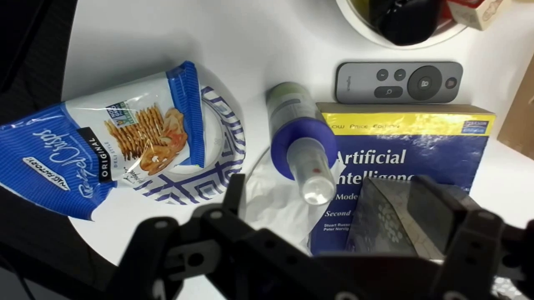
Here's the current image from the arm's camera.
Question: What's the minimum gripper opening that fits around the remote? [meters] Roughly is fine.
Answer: 0.05 metres

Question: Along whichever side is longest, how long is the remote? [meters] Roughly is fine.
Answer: 0.14 metres

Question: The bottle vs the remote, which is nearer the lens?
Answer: The bottle

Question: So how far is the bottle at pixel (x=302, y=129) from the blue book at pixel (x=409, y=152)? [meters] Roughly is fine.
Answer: 0.17 metres

